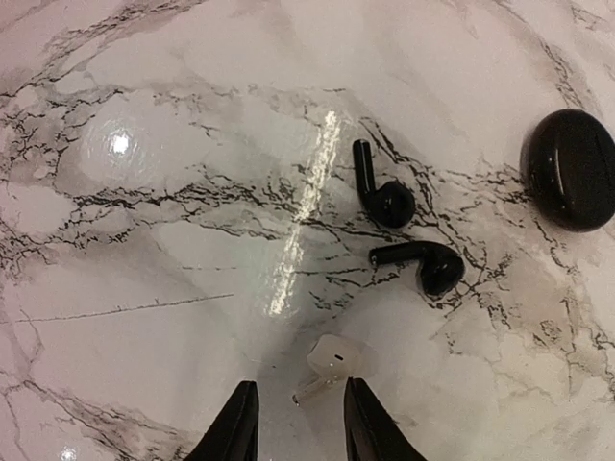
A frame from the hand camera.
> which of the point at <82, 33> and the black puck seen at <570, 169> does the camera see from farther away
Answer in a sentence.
That's the point at <82, 33>.
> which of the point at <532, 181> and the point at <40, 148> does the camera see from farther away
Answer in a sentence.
That's the point at <40, 148>.
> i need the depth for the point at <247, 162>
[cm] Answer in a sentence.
It's 11.8 cm away.
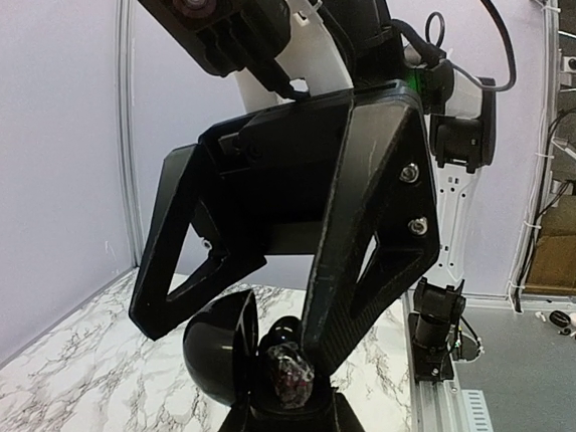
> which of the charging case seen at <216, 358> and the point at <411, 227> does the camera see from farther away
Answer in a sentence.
That's the point at <411, 227>.
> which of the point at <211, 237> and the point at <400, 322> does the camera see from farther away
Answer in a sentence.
That's the point at <400, 322>.
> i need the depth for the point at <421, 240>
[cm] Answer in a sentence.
It's 11.5 cm away.
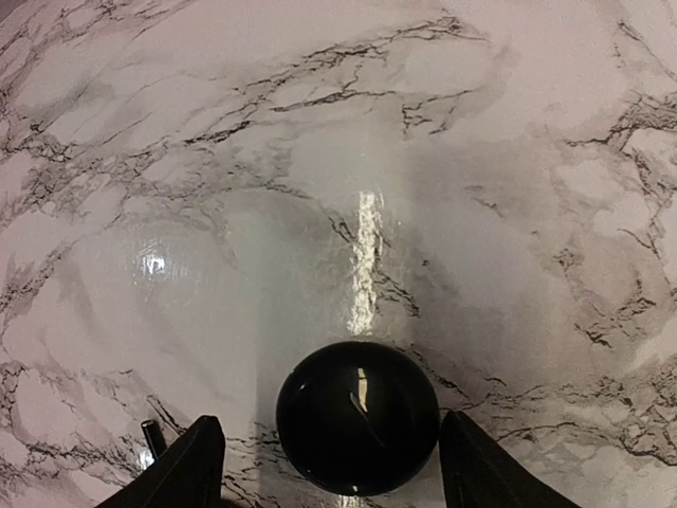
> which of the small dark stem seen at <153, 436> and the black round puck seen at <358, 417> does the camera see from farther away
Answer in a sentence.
That's the small dark stem.
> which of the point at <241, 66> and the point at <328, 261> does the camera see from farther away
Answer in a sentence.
That's the point at <241, 66>.
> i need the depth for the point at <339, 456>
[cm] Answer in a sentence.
It's 8.8 cm away.
